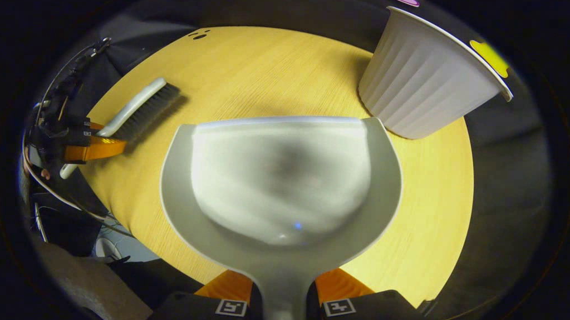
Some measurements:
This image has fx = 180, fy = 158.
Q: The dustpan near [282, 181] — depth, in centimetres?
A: 17.4 centimetres
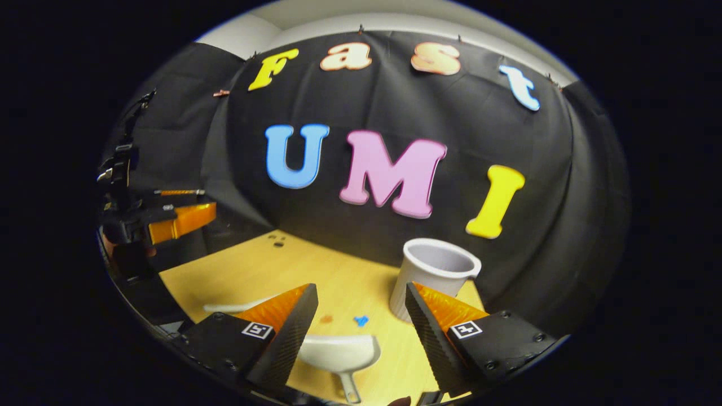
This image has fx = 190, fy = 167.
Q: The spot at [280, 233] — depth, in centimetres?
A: 94.1 centimetres
